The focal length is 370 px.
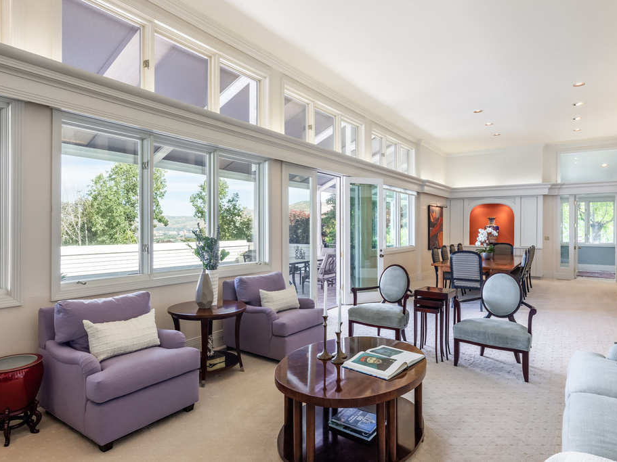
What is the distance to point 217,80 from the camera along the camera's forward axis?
13.9 feet

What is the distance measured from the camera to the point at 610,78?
5493mm

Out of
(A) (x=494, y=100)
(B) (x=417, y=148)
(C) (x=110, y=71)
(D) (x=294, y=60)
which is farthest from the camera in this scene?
(B) (x=417, y=148)

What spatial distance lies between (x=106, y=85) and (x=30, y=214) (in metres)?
1.22

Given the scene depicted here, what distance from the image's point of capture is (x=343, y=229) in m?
6.55

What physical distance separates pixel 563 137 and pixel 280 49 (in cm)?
820

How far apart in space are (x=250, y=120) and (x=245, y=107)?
169 millimetres

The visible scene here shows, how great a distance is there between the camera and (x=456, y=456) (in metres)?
2.25

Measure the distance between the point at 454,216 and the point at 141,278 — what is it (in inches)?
391

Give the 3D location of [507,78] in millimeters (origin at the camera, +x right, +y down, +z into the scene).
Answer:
(2958, -2273, 5480)

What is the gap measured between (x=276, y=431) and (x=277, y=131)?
371cm

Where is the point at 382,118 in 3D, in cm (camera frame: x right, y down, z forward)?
(151, -229, 754)

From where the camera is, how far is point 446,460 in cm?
221

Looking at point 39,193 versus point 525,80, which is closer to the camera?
point 39,193

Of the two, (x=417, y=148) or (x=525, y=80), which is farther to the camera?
(x=417, y=148)

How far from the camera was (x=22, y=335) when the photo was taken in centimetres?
284

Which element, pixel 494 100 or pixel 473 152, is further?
pixel 473 152

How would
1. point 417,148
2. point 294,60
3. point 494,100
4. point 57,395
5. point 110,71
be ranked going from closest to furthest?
1. point 57,395
2. point 110,71
3. point 294,60
4. point 494,100
5. point 417,148

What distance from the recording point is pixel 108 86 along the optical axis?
3173mm

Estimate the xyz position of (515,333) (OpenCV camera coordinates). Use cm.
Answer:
(189, 94, 337)

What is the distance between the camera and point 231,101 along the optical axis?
4.57 m

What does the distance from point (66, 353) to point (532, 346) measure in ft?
15.5

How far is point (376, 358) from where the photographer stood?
2.46 metres
